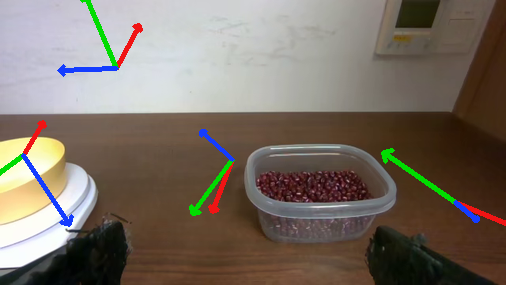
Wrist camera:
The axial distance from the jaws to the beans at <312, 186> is 19.6cm.
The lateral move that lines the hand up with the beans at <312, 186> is 7.5cm right.
